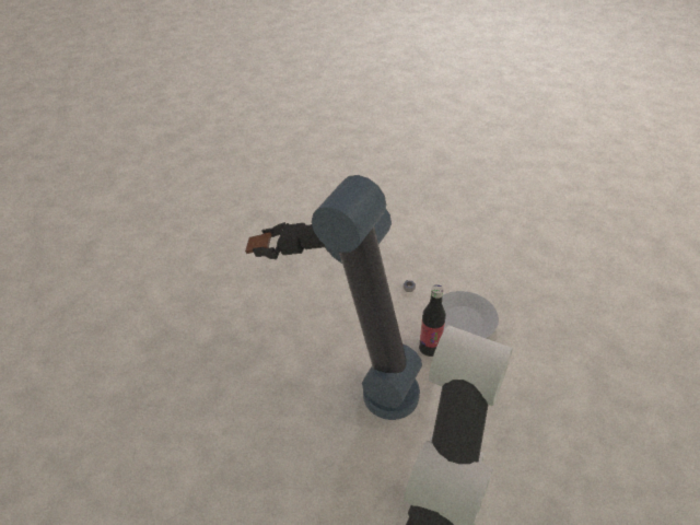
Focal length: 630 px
farther object (the point at [341, 200] | the plate @ [469, 313]) = the plate @ [469, 313]
viewer distance to the bottle @ [432, 323] = 160cm
direct distance the plate @ [469, 313]–the bottle @ [432, 323] = 24cm
more distant of the point at [410, 394] / the point at [388, 248] = the point at [388, 248]
